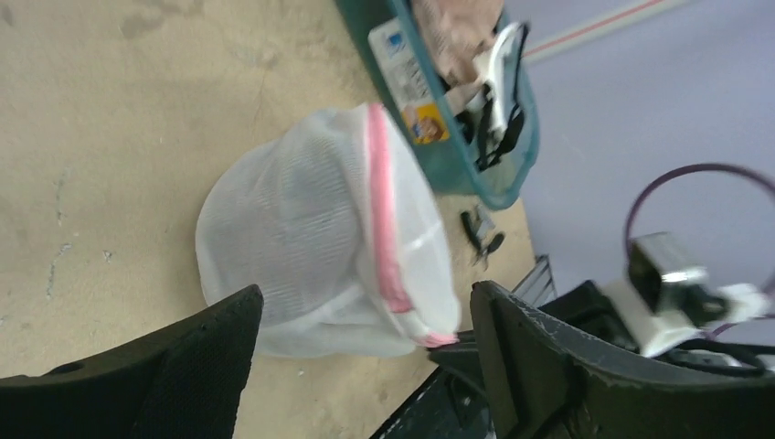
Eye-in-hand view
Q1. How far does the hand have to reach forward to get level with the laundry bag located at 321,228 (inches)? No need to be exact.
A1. 2 inches

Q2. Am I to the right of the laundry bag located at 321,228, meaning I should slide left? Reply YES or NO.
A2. YES

